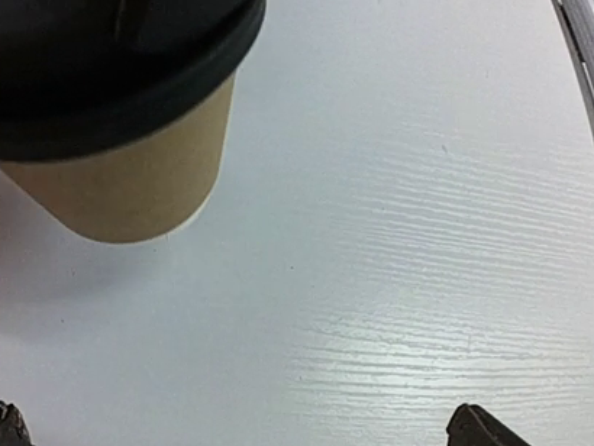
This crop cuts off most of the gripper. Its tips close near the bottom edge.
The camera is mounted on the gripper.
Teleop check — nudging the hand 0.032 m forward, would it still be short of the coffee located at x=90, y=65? no
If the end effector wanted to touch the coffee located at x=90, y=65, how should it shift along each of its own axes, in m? 0.025 left, 0.072 up, 0.017 forward
